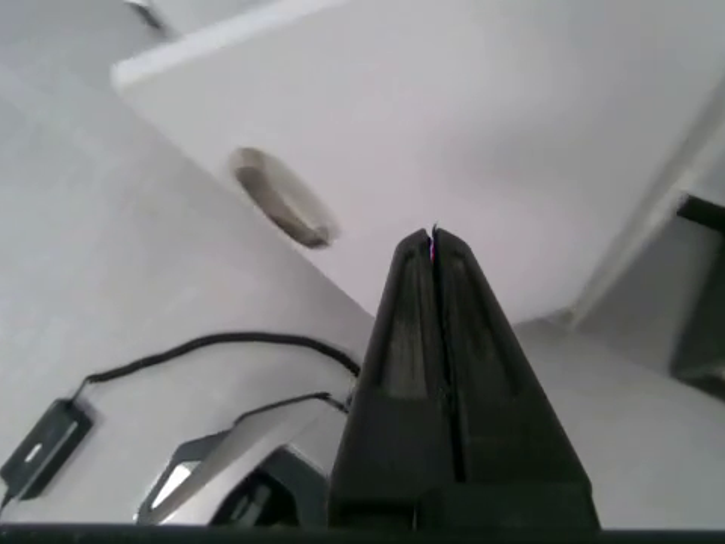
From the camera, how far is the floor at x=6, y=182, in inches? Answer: Looks like 59.1 inches.
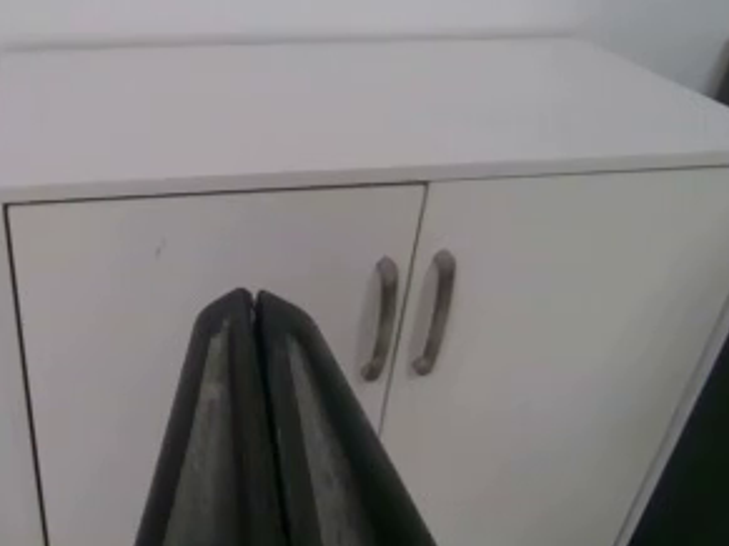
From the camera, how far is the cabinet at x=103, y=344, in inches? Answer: Looks like 19.8 inches.
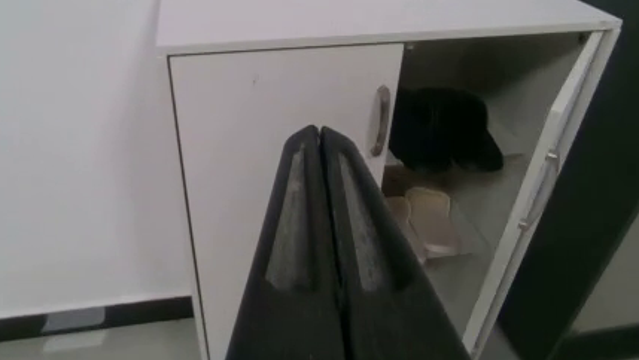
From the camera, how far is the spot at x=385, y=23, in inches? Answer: Looks like 21.6 inches.
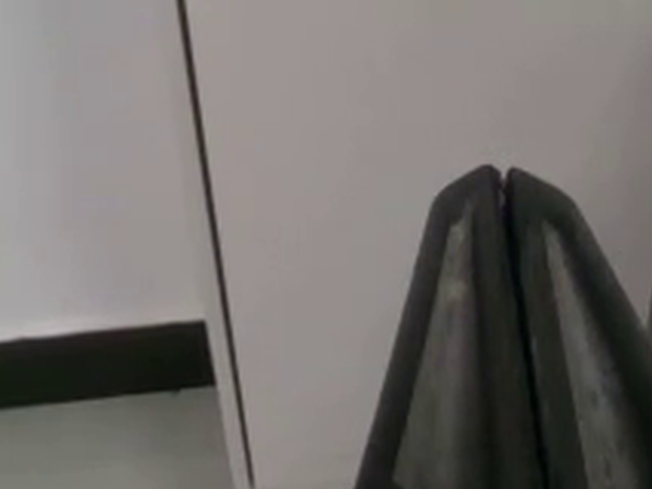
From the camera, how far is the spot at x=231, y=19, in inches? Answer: Looks like 18.4 inches.
